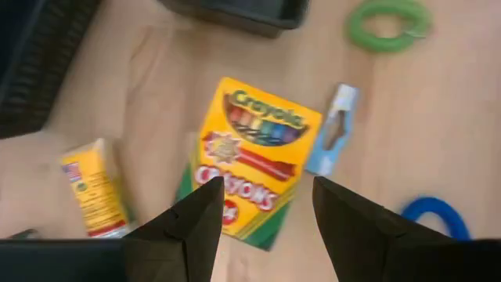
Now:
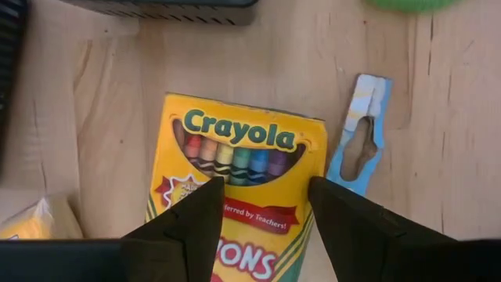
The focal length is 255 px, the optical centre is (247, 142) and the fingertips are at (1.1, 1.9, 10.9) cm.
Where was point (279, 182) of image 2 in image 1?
[288, 146]
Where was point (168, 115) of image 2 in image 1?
[222, 90]
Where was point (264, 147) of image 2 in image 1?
[281, 123]
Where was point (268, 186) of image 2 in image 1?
[279, 148]
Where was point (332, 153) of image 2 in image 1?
[319, 131]
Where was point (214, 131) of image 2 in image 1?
[251, 107]
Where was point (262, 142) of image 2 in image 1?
[281, 119]
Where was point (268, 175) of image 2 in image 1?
[281, 141]
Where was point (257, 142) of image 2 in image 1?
[278, 119]
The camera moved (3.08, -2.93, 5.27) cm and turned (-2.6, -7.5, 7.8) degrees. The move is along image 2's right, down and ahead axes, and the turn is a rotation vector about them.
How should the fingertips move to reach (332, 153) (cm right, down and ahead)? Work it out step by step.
In image 1: (319, 131)
Lens distortion: small
Corrected for the turn = (319, 131) rotated by (2.6, 7.5, -7.8) degrees = (354, 106)
Shift in y = 106 - 153 = -47 px
Pixels from centre = 106 - 142 = -36 px
Depth = (focal length · move down - pixels from centre · move ahead) / shift = (255 · (-2.93) - (-36) · 5.27) / (-47) = (-747.15 - (-189.72)) / (-47) = -557.43 / (-47) = 11.9 cm
Right of the camera = (x - centre x) · depth / focal length = (332 - 247) · 11.9 / 255 = 4.0 cm
Down from the camera = (y - centre y) · depth / focal length = (153 - 142) · 11.9 / 255 = 0.5 cm
Offset = (right, down, depth) - fingertips = (4.0, 0.5, 11.9) - (1.1, 1.9, 10.9) = (2.9, -1.4, 1.0) cm
Is that point where the fingertips would close? maybe
